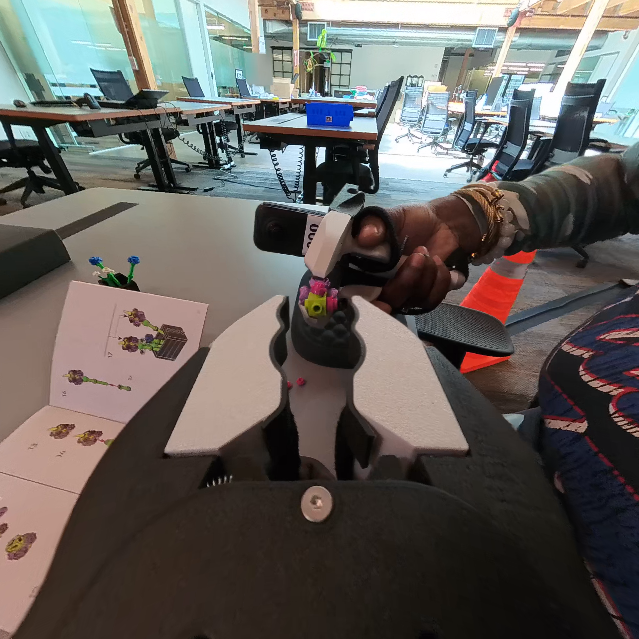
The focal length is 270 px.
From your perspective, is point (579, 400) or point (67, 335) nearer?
point (579, 400)

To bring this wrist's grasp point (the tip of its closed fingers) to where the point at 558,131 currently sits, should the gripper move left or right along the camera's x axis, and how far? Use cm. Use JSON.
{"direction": "right", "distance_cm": 165.2}

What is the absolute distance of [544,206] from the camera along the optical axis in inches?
10.08

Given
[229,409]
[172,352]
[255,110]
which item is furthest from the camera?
[255,110]

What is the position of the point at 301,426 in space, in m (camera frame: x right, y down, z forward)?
(-0.015, 0.085, 0.212)

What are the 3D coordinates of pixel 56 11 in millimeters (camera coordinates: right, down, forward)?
(-3372, -3953, 3441)

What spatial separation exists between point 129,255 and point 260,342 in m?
0.43

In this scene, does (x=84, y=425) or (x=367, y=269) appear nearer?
(x=367, y=269)

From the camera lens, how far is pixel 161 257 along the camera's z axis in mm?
415

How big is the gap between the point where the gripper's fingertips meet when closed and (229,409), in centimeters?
8.3

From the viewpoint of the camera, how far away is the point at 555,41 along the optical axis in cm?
470.8

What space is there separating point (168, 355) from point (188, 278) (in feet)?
0.67

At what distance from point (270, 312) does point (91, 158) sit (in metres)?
5.55

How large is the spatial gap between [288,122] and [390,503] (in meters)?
2.05

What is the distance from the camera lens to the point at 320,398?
232mm

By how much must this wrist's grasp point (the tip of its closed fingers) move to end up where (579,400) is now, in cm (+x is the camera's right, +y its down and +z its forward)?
(15.2, 5.6, 1.2)

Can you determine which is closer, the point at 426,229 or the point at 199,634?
the point at 199,634

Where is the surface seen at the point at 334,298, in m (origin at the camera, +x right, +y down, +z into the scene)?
(0.007, -0.010, 0.128)

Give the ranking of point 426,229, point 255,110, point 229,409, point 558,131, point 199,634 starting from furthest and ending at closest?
point 255,110 > point 558,131 > point 426,229 > point 229,409 > point 199,634

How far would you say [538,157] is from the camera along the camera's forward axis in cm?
229.5

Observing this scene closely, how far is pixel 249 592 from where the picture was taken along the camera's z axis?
40mm

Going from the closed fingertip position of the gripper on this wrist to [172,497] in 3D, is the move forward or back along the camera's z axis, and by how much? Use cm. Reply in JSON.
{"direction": "back", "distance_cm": 9.0}

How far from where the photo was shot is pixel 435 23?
16.194ft

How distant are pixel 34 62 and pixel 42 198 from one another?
2709mm

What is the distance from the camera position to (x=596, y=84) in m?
1.48

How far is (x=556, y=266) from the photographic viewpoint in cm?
198.9

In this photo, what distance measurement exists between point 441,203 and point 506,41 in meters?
7.49
